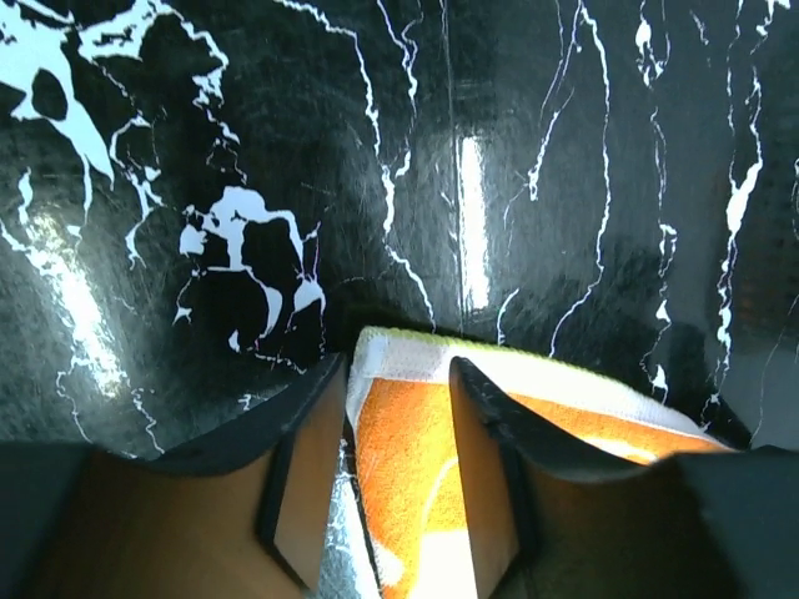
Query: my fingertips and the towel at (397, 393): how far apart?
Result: Roughly 0.011 metres.
